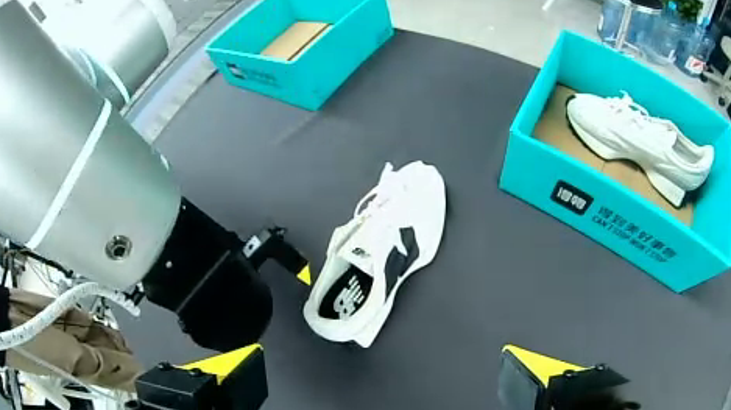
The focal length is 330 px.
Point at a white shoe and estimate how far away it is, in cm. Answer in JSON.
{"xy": [393, 234], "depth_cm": 42.3}
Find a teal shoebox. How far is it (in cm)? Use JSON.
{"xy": [303, 81], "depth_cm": 56.5}
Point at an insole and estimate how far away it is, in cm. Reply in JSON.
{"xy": [348, 293], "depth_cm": 43.8}
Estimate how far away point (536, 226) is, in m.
0.461
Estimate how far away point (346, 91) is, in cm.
64.8
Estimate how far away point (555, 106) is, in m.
0.529
